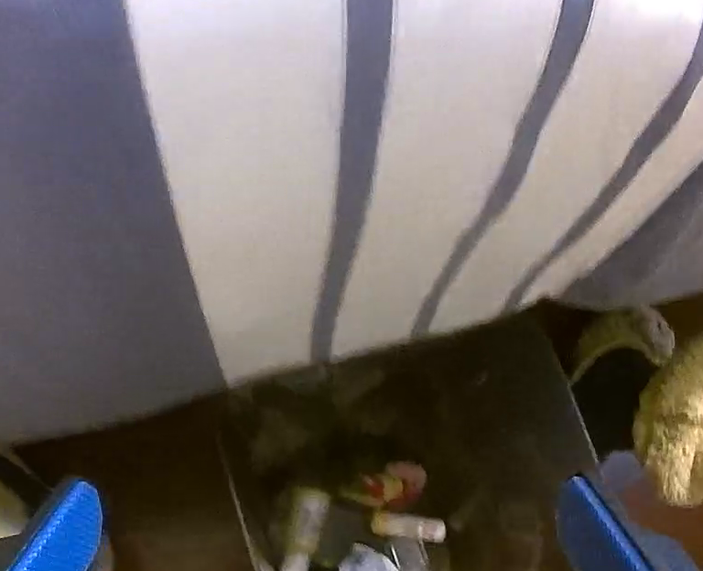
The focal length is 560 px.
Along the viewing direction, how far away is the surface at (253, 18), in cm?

10.0 centimeters

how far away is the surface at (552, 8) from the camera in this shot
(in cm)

11.6 centimeters

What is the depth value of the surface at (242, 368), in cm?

25.3 centimeters

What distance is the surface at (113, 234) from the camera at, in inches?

5.4 inches

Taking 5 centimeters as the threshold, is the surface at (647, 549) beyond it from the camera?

yes

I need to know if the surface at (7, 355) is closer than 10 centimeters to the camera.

no

